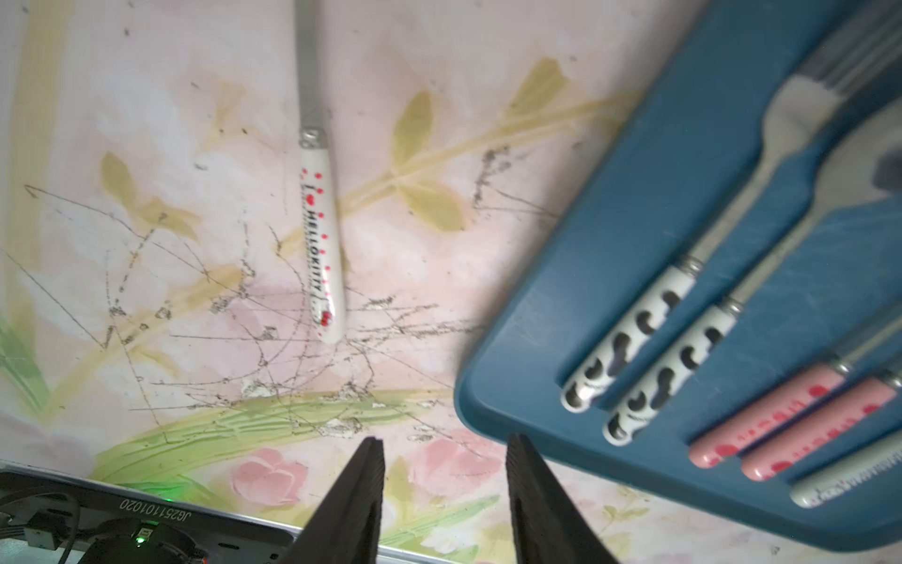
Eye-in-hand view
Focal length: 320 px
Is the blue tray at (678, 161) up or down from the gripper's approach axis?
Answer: up
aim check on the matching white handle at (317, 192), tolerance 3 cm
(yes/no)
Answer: no
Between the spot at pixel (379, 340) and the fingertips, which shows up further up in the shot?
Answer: the spot at pixel (379, 340)
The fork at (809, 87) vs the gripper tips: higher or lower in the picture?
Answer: higher
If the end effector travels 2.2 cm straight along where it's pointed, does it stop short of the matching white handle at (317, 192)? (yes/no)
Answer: yes
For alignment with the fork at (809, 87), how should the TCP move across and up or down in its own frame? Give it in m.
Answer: right: 0.115 m and up: 0.093 m
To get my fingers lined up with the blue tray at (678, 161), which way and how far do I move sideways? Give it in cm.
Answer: right: 8.4 cm
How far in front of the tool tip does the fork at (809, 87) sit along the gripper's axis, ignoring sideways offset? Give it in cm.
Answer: ~5.2 cm
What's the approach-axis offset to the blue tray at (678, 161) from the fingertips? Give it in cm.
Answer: ~5.7 cm
